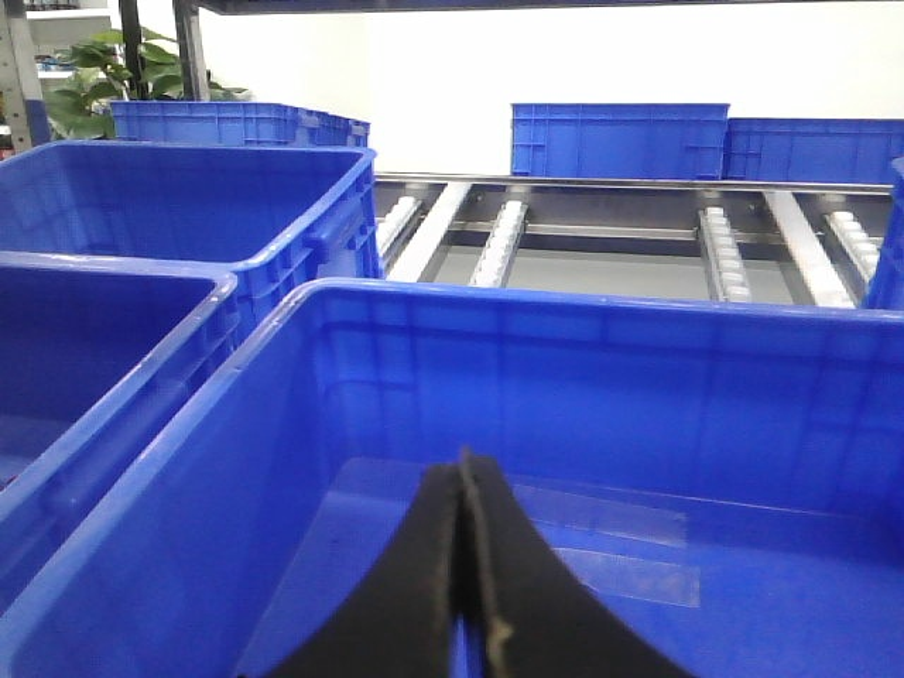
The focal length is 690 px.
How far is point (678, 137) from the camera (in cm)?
143.5
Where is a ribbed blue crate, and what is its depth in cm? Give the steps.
Location: (560, 140)
Endpoints: (513, 141), (723, 141)
Apparent size = 723 - 513 = 210 px
Real size ≈ 42.8 cm
Depth = focal length * real size / apparent size = 690 * 42.8 / 210 = 140.6 cm
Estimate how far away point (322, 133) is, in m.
1.756
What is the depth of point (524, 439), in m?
0.524
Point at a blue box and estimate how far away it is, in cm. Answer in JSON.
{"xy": [108, 342], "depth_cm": 56.7}
